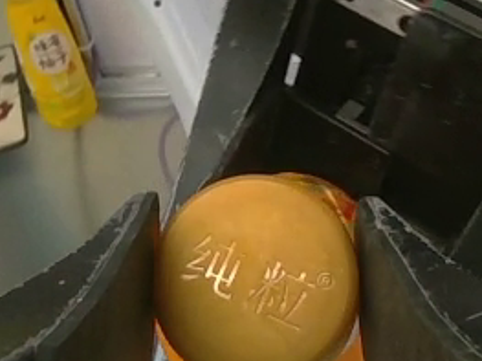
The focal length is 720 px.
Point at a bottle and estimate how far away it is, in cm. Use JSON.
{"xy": [43, 37], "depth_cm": 77.4}
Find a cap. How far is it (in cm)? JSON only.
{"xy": [259, 268], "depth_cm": 13.0}
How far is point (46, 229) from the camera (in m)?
0.753
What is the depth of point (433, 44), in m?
0.189
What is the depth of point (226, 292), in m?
0.128
